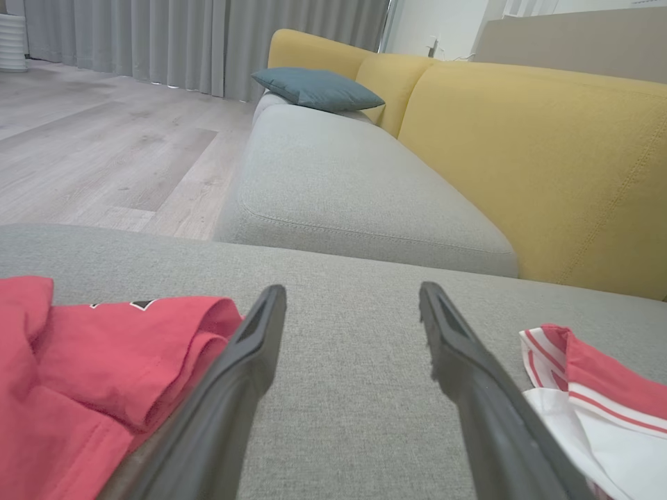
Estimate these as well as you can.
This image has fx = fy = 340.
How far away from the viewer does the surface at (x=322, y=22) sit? 320.1cm
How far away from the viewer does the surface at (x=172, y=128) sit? 203.2cm
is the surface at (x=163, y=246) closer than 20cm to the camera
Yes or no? no
